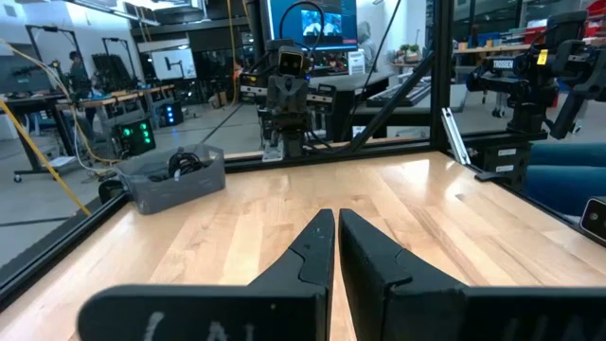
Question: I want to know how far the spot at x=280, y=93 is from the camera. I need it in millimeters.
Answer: 548 mm.

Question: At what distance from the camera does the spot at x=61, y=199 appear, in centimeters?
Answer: 303.8 cm from the camera.

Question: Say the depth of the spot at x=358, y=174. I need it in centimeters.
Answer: The camera is 66.4 cm from the spot at x=358, y=174.

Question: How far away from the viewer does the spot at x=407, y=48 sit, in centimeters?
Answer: The spot at x=407, y=48 sits about 538.9 cm away.

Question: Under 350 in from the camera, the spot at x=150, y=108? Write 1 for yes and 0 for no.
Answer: 1

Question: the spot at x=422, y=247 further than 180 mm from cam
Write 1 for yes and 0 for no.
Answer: 1

